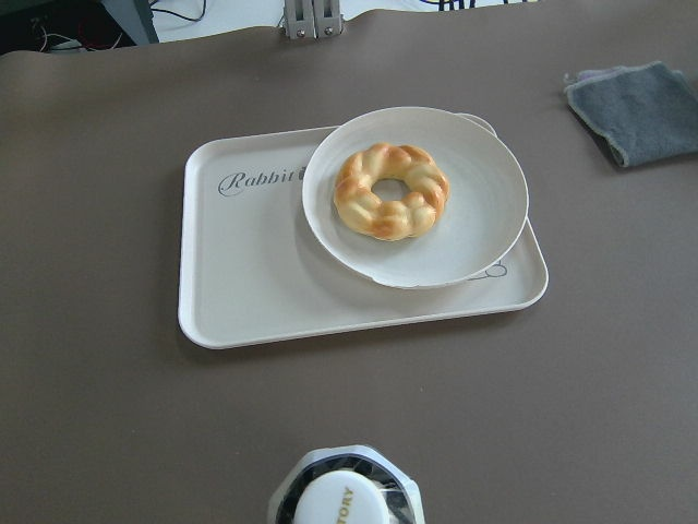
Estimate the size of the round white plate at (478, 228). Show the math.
Actual span: about 20.0 cm
Opposite edges: (302, 197), (527, 197)
Span in the image = 527 - 302 = 225 px
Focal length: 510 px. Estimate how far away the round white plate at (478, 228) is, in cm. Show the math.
Distance from the camera = focal length * actual span / span in the image = 510 * 20.0 / 225 = 45.3 cm
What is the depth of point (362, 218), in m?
0.435
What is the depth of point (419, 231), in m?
0.436
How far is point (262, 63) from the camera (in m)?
0.584
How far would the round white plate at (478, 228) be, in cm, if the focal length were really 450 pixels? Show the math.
Distance from the camera = focal length * actual span / span in the image = 450 * 20.0 / 225 = 40.0 cm
